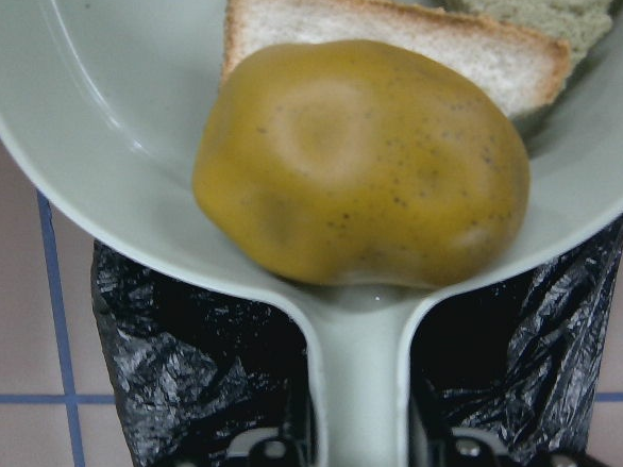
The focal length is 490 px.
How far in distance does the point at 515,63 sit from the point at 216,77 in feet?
0.33

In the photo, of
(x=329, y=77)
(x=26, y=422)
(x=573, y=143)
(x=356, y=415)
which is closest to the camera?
(x=329, y=77)

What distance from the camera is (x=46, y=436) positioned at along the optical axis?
463 millimetres

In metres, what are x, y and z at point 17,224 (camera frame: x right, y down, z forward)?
(-0.242, -0.007, 0.411)

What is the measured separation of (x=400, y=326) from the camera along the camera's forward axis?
0.14 metres

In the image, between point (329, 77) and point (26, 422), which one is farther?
point (26, 422)

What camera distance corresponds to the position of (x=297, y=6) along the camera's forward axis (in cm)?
14.6

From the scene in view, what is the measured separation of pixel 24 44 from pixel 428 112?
0.12 metres

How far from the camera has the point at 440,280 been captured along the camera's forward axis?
0.13 m

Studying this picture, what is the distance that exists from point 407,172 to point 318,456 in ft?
0.27

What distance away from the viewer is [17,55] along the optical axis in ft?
0.47

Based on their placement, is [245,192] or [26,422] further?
[26,422]

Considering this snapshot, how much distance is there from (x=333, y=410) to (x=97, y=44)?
0.474 feet

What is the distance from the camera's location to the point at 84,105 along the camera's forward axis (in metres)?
0.17

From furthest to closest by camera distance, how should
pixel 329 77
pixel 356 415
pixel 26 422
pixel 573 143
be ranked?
1. pixel 26 422
2. pixel 573 143
3. pixel 356 415
4. pixel 329 77

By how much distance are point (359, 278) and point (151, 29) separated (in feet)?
0.38

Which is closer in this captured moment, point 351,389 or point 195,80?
point 351,389

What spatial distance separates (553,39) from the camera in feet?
0.48

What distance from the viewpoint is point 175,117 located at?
0.18 m

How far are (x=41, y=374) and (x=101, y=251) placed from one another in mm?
230

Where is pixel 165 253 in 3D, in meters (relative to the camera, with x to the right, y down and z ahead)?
(-0.042, 0.006, 0.142)

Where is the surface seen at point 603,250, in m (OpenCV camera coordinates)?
(0.187, 0.011, 0.312)

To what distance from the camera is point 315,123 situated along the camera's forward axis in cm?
12.0
